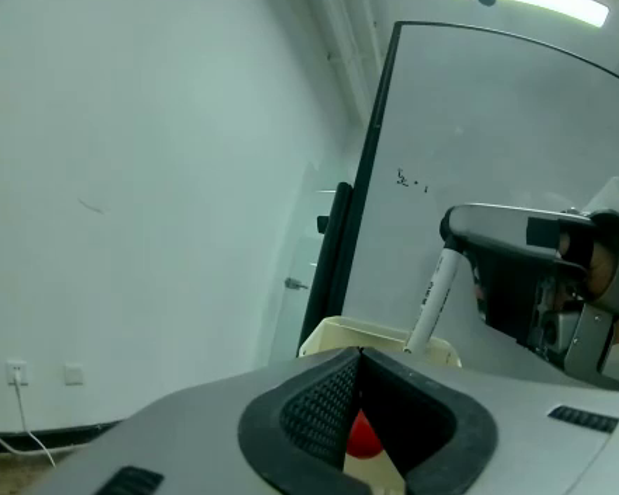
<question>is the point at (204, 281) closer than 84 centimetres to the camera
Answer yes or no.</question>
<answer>No</answer>
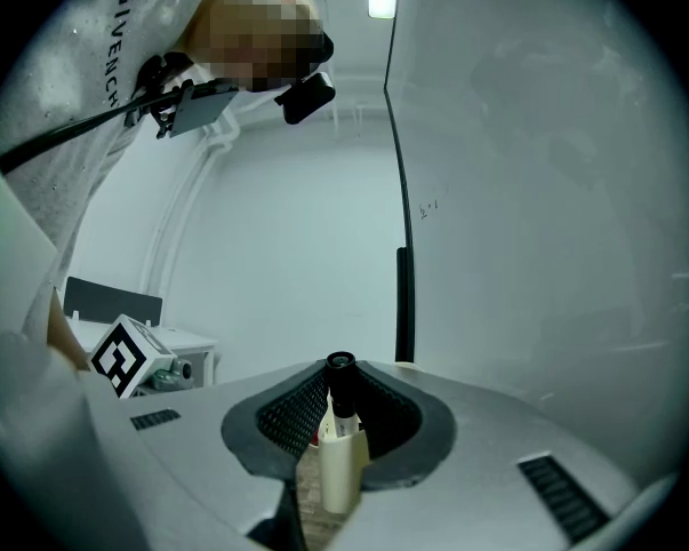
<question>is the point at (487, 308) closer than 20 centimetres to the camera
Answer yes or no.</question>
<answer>Yes</answer>
